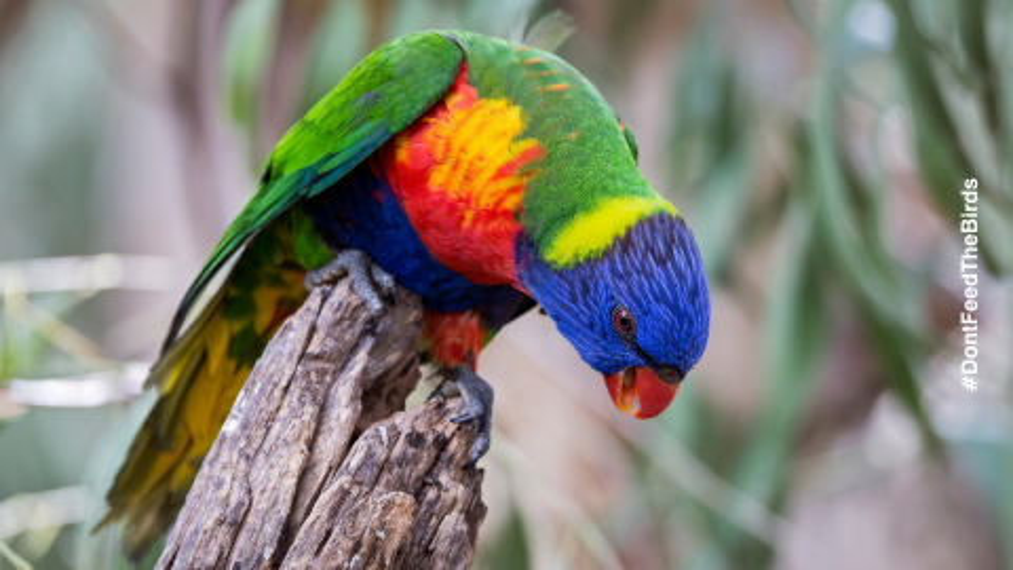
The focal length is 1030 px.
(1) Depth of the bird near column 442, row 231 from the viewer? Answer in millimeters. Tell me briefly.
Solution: Close to 320 mm.
